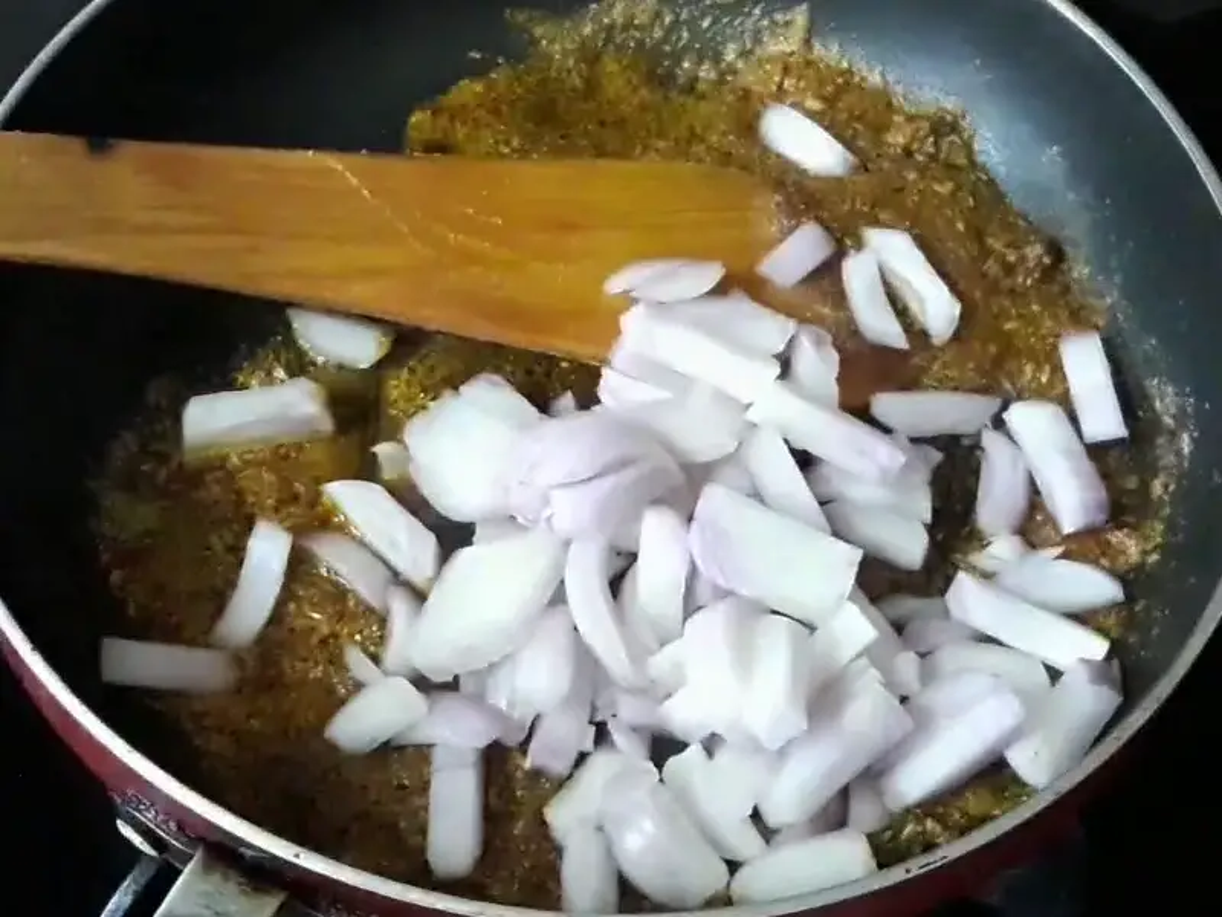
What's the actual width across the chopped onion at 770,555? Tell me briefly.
Probably around 0.6 inches.
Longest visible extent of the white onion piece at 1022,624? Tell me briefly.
Probably 1.3 inches.
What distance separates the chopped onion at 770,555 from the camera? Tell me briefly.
About 17.1 inches.
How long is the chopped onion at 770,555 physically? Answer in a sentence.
It measures roughly 1.3 inches.
